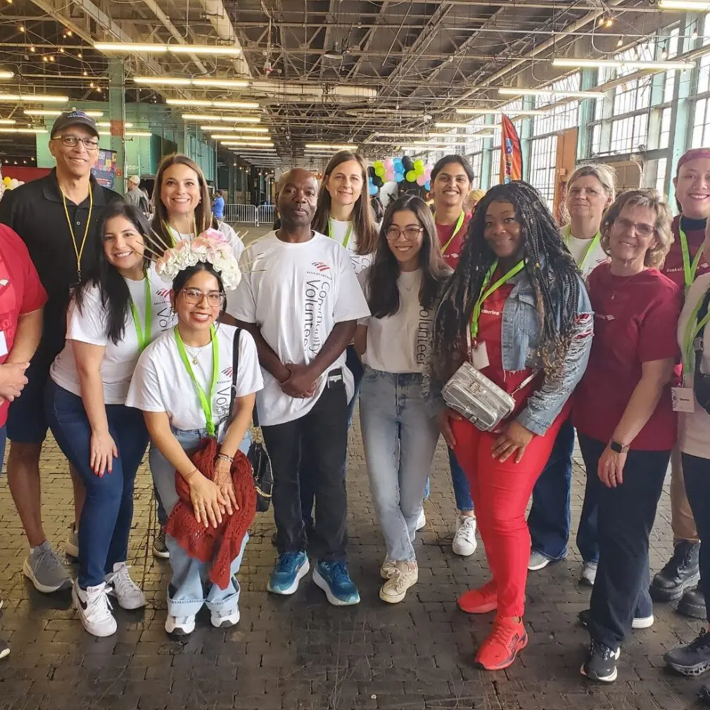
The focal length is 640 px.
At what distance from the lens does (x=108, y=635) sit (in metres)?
2.60

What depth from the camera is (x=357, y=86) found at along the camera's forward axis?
2024 centimetres

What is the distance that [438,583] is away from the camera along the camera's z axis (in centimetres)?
307

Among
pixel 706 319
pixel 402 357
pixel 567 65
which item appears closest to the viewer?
pixel 706 319

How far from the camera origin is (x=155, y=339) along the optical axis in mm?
2547

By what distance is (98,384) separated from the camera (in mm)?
2431

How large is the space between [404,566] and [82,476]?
57.6 inches

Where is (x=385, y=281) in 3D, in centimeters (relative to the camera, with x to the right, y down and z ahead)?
(13, -32, 279)

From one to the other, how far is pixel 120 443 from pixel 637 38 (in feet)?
47.9

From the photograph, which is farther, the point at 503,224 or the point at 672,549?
the point at 672,549

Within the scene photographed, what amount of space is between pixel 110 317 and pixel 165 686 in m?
1.38

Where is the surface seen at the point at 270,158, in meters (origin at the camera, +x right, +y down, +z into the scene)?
(-6.47, -15.03, 48.64)

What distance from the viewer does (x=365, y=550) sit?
3.35 m

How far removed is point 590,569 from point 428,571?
78 cm

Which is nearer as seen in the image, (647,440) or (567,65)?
(647,440)

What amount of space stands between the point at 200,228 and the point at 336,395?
999 millimetres

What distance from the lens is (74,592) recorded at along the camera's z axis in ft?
8.83

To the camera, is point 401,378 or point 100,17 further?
point 100,17

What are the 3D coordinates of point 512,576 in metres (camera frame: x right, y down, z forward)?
(0.62, 0.87, 2.50)

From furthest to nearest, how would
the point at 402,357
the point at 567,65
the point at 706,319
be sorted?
the point at 567,65
the point at 402,357
the point at 706,319

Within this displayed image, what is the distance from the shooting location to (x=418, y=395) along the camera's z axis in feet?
9.09

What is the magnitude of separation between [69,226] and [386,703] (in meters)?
2.31

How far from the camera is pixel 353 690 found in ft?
7.63
